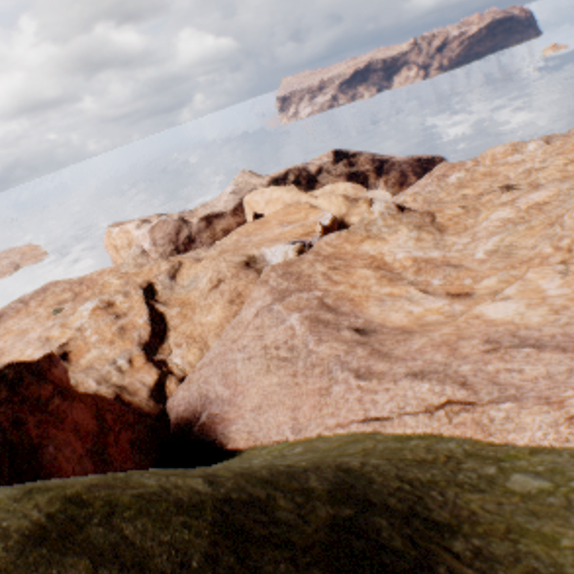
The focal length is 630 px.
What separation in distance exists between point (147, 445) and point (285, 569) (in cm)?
2357

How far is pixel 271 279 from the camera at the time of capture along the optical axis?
45073 millimetres

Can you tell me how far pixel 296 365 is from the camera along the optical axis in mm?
35181

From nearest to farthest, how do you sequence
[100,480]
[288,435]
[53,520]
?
[53,520], [100,480], [288,435]

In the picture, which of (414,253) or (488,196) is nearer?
(414,253)

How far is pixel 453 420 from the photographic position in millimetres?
26263

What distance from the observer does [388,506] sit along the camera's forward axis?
16.7m

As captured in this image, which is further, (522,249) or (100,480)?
(522,249)

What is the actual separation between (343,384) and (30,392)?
1431cm

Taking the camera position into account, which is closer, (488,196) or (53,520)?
(53,520)

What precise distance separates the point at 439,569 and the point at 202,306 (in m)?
38.5

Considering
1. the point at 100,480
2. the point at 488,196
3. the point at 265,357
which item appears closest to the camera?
the point at 100,480

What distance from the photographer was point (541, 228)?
4120 centimetres

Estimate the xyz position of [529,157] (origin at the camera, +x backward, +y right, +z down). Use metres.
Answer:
(-58.35, 20.68, -11.67)

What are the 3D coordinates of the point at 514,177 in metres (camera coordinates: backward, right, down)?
(-53.58, 17.72, -9.14)

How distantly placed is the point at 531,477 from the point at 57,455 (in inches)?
653

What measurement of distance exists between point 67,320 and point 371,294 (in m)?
30.3

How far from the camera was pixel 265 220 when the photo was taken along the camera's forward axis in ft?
242

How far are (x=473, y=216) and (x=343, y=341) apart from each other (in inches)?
811

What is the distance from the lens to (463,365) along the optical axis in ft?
93.8

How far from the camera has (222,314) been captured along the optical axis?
1867 inches

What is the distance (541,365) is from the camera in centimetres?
2656

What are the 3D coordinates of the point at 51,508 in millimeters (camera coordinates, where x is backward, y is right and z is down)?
(-11708, -4393, 4043)
